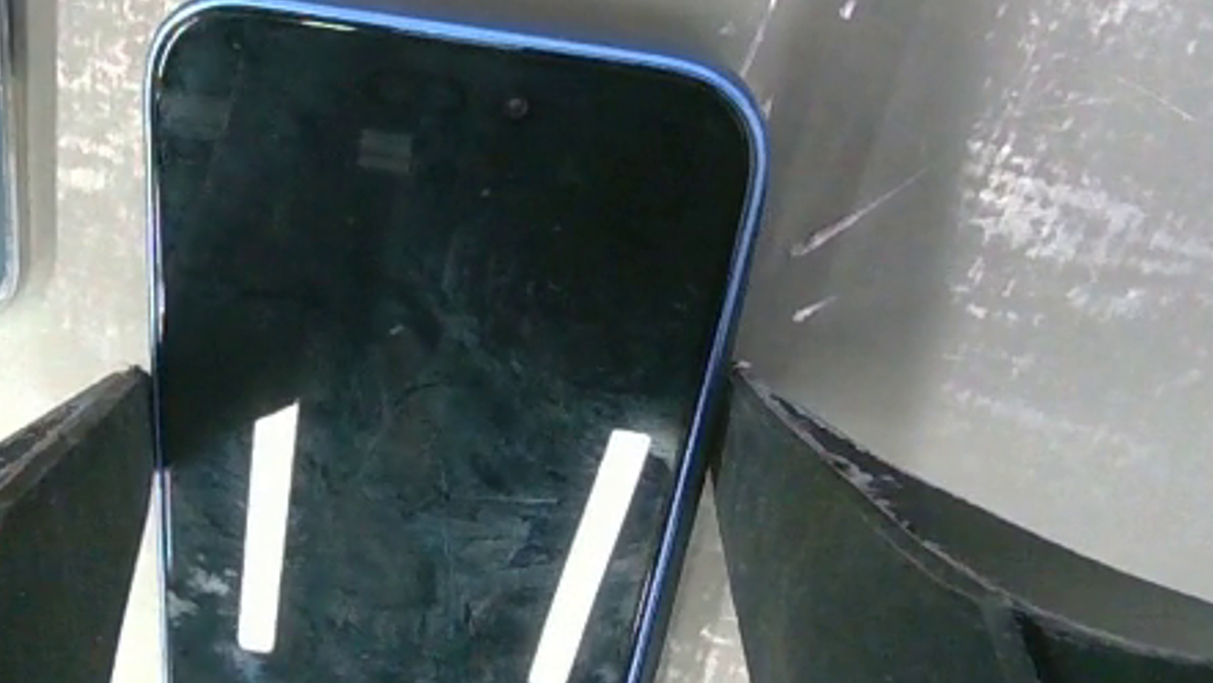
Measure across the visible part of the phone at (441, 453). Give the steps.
Real size: about 7.2 cm
Endpoints: (158, 405), (696, 497)
Apparent size = sqrt((696 - 158)^2 + (497 - 405)^2) = 546 px
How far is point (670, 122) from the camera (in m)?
0.121
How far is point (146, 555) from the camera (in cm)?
18.6
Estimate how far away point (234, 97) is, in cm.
12.8
